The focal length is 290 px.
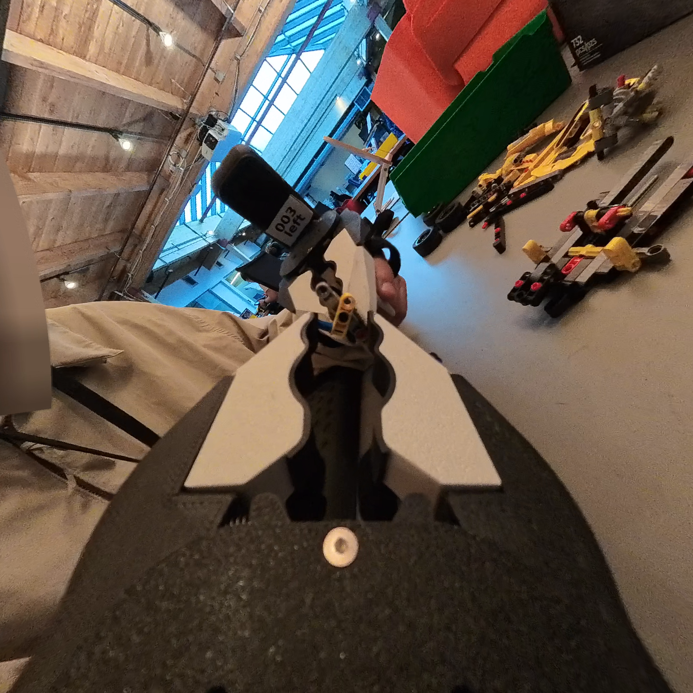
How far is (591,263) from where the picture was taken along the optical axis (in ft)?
0.618

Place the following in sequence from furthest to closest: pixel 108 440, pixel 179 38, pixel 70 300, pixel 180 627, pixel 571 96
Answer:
pixel 70 300
pixel 179 38
pixel 571 96
pixel 108 440
pixel 180 627

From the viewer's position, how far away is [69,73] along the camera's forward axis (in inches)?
97.42

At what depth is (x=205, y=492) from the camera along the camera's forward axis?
0.204 ft

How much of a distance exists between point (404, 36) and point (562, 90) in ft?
1.141

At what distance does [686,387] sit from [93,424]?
44.7 centimetres

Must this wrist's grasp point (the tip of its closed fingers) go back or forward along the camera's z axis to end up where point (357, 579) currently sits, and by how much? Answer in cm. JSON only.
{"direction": "back", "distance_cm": 10.6}

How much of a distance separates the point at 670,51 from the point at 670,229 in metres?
0.283

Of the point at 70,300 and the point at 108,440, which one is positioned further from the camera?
the point at 70,300

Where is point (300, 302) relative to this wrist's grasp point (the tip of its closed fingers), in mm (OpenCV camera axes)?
(-32, -16, 54)

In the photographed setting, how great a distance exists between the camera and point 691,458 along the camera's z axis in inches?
4.23

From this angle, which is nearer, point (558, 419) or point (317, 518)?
point (558, 419)

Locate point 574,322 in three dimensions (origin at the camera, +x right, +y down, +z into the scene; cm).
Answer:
(14.2, -1.5, 18.1)

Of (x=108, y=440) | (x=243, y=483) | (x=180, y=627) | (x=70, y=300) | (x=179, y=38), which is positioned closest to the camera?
(x=180, y=627)

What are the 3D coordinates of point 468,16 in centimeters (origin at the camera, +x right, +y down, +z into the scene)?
(23.2, -62.8, 55.2)

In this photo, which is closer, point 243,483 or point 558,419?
point 243,483

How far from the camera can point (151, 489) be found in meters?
0.062

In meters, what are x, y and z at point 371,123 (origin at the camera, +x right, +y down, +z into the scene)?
(0.307, -2.770, 3.607)

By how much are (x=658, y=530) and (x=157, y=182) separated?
19.225 feet

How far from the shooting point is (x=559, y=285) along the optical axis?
190 mm

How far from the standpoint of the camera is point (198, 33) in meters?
3.519

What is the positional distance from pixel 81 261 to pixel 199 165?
223.6 centimetres

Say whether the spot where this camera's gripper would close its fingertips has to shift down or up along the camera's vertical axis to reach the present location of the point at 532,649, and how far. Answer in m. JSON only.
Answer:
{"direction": "down", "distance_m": 0.056}

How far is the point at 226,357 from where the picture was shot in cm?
41.6

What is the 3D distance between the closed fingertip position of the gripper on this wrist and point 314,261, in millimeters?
107

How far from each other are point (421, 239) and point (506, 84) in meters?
0.251

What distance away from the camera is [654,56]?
0.303 metres
